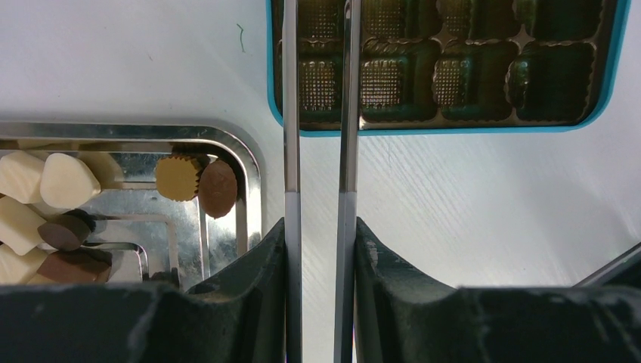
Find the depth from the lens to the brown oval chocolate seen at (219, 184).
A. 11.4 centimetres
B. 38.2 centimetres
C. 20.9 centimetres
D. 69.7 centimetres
C. 20.9 centimetres

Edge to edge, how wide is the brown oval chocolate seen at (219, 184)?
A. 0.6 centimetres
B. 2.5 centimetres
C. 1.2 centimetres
B. 2.5 centimetres

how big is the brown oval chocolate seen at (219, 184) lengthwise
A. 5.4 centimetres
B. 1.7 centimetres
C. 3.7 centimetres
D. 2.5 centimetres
C. 3.7 centimetres

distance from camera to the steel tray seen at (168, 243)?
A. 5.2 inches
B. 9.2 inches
B. 9.2 inches

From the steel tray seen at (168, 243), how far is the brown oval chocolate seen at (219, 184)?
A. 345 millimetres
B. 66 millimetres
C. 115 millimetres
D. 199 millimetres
B. 66 millimetres

